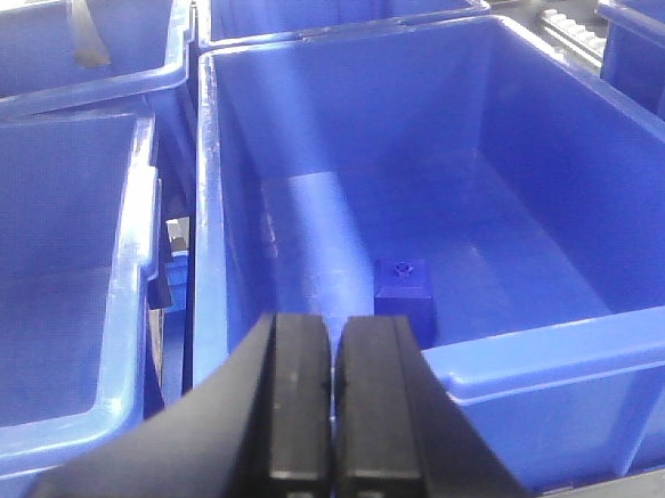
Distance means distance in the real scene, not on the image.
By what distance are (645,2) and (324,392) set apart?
2.435 feet

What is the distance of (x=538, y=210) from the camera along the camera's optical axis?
0.59m

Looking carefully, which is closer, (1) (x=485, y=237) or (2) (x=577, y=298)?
(2) (x=577, y=298)

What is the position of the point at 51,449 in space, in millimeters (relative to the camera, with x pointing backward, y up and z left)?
(-244, -86, 120)

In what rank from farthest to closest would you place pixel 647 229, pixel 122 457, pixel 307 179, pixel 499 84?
pixel 307 179
pixel 499 84
pixel 647 229
pixel 122 457

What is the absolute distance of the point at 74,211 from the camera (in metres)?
0.54

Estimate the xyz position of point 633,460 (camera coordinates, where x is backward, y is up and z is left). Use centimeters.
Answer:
(-36.4, -13.1, -18.7)

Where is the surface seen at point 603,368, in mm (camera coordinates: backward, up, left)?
(-268, -55, -125)

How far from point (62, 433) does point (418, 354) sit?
0.669 ft

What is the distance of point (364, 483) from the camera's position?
0.244 feet

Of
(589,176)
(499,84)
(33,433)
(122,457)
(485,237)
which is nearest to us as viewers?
(122,457)

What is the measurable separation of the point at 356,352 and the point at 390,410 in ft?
0.06

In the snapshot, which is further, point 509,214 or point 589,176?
point 509,214

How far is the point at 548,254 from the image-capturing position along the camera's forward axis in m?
0.56

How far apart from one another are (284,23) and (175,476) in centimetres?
106.7

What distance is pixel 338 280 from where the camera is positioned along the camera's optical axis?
551mm

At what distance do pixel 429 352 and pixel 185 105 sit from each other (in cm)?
37.2

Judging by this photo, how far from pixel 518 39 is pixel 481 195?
6.68 inches

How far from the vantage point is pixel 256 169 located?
67.7cm

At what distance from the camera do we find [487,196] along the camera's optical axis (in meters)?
0.64

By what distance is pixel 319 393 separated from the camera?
98 mm

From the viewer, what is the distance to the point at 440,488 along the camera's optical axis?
0.227ft

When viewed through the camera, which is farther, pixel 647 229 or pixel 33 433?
pixel 647 229
